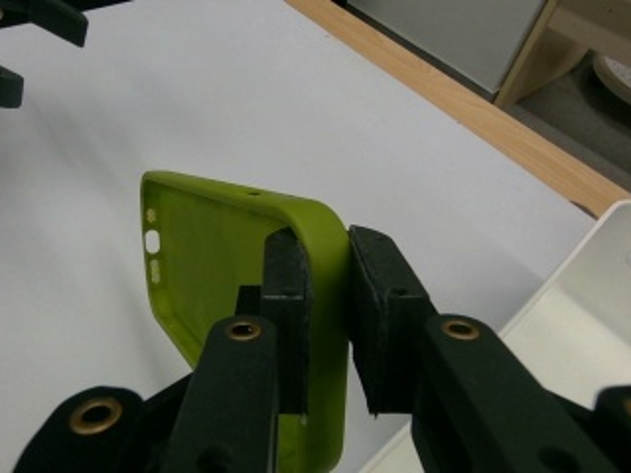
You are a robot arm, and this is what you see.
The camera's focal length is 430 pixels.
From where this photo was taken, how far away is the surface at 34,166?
Close to 35.2 centimeters.

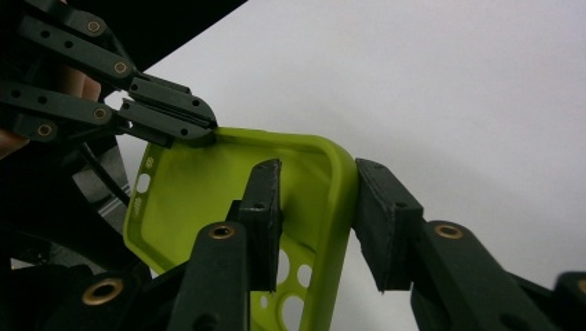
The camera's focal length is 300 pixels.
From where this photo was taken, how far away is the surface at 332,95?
Close to 30.4 centimeters.

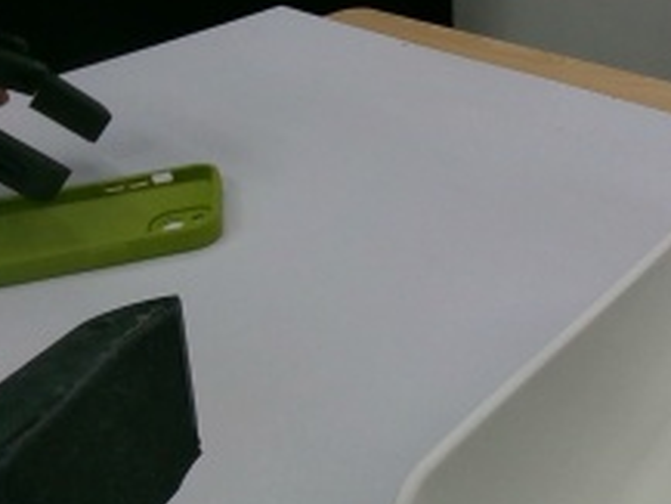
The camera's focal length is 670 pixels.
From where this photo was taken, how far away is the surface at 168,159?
Close to 46.2 centimeters.

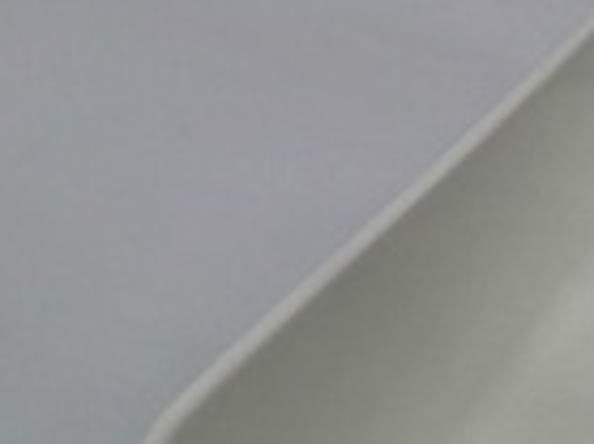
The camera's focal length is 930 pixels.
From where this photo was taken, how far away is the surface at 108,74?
Close to 35.1 centimeters.

